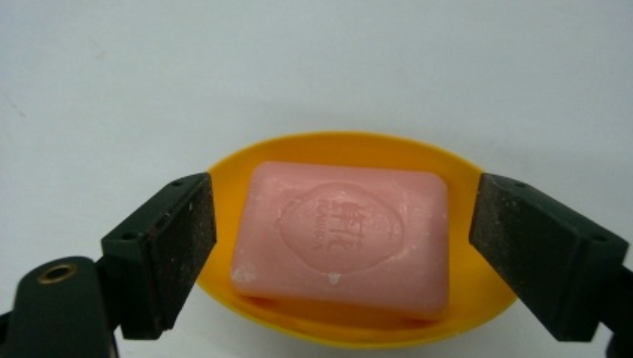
### From the camera, how far is the surface at (182, 240)?
3.1 inches

### How far from the orange oval dish seen at (463, 299) is the surface at (557, 249)?
1.9 inches

